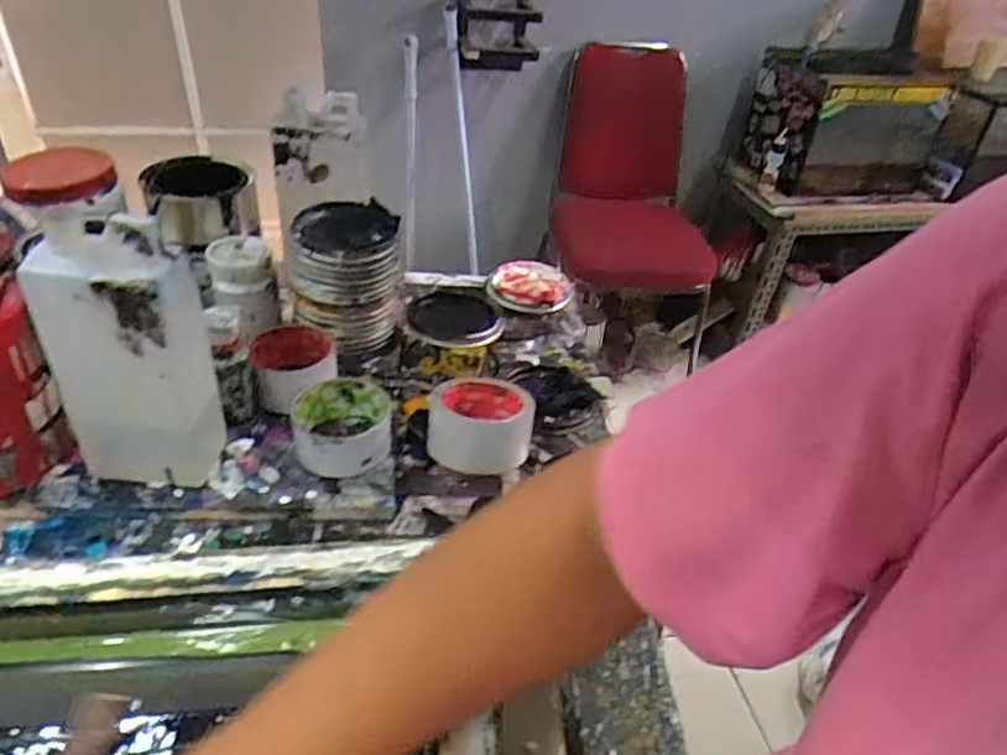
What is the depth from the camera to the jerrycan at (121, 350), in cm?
53.2
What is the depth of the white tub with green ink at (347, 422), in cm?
62.0
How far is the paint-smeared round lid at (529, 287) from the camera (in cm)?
88.3
